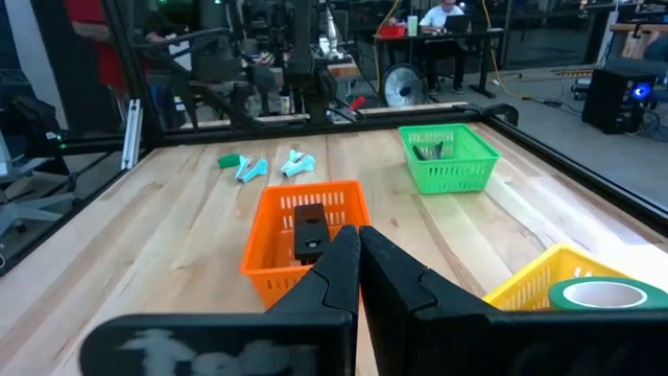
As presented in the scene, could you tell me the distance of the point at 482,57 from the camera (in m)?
3.316

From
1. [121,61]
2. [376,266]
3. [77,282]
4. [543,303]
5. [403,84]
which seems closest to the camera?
[376,266]

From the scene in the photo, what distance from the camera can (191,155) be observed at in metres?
0.667

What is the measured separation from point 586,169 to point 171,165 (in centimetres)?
67.7

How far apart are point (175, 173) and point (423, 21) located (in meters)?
2.886

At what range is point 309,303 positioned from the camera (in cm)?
6.1

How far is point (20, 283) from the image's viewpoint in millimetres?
360

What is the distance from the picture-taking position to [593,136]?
97.15 inches

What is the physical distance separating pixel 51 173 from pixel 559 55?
4717 mm

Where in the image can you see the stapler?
(310,230)

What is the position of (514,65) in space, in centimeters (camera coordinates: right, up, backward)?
(195.2, 133.6, -363.9)

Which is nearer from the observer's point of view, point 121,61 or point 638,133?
point 121,61

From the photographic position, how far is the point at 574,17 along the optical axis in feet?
11.214

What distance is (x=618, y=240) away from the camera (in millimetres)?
358

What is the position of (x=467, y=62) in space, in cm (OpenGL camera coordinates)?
(134.7, 127.7, -340.2)

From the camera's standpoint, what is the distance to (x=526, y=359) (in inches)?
1.40

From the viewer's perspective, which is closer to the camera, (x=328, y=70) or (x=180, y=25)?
(x=180, y=25)

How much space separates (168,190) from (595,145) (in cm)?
275.2
